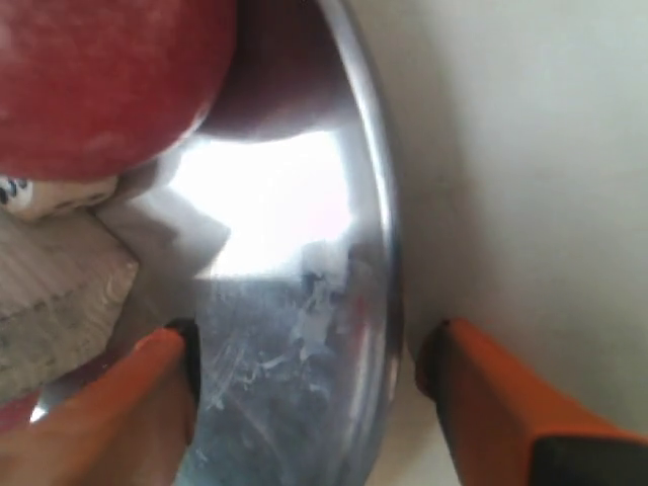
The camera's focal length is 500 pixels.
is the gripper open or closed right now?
open
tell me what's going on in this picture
an orange and black gripper reaches over the rim of a shiny metal dish holding a round red object and a few other things, on a pale surface.
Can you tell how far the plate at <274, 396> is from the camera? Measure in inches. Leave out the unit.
6.2
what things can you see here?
shiny metal dish, round red object, whitish blocky object, small pale object with dark markings, gripper fingers, pale surface
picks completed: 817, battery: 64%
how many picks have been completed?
817 picks
